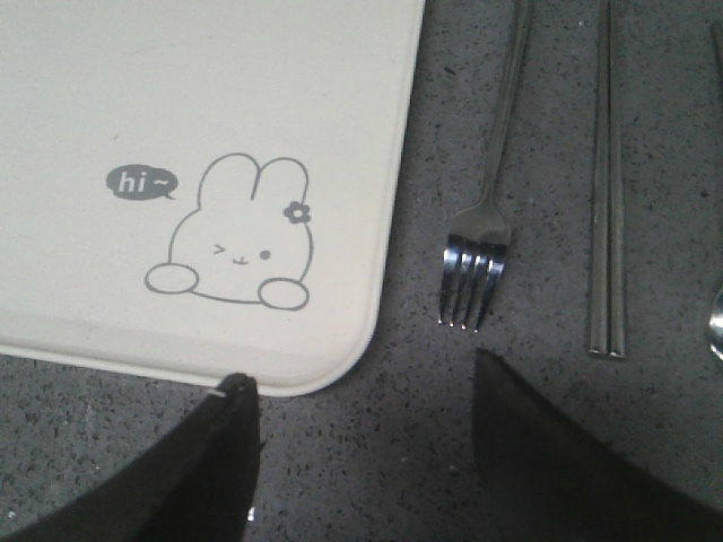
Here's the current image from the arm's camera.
In the tool frame, what is the left/right and up/down move toward the fork handle at [505, 102]? Answer in a sentence. Answer: Move 6.5 cm to the right and 4.7 cm up to align with the fork handle at [505, 102].
Distance of the fork handle at [505, 102] from the lens? Tell me briefly. Answer: Approximately 26.3 cm.
